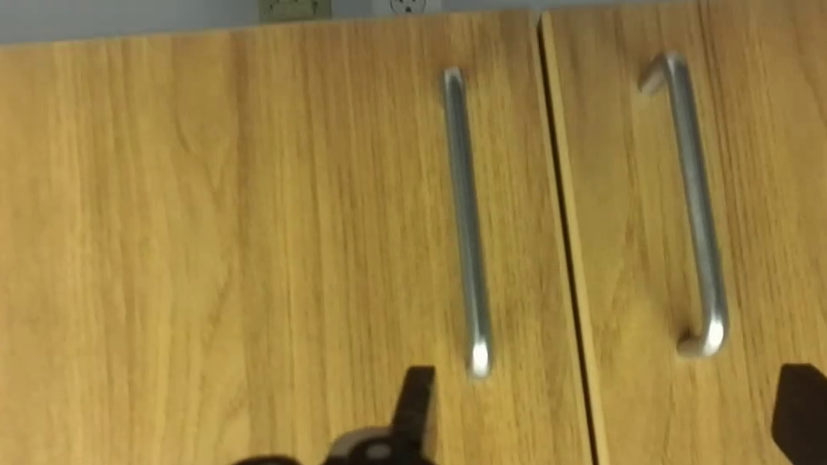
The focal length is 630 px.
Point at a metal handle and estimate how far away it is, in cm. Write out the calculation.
Pixel: (475, 296)
Opposite edges: (454, 68), (482, 377)
Apparent span = √((482 − 454)² + (377 − 68)²) = 310 px
Real span ≈ 10.5 cm
Depth = focal length × real span / apparent span = 630 × 10.5 / 310 = 21.3 cm
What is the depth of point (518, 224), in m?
0.233
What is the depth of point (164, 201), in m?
0.228
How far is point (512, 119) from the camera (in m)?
0.239
